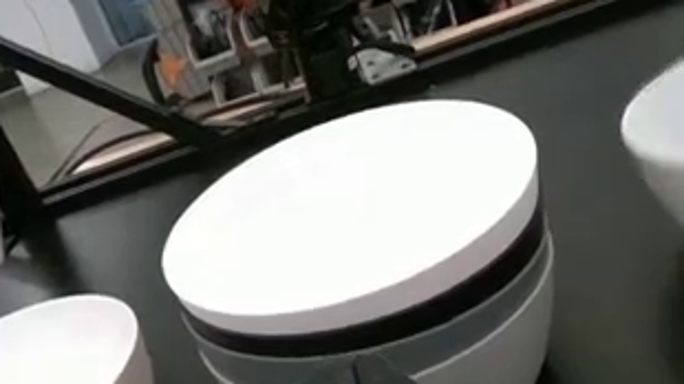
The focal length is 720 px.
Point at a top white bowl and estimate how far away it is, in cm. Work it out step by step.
Position in the image: (367, 212)
Endpoints: (168, 282), (534, 160)
Apparent size = √((534 - 168)² + (282 - 160)²) = 386 px
Actual size ≈ 14.2 cm
Distance = focal length × actual size / apparent size = 720 × 14.2 / 386 = 26.5 cm
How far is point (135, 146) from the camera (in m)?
0.814
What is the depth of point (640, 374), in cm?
28.9
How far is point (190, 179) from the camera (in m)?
0.699
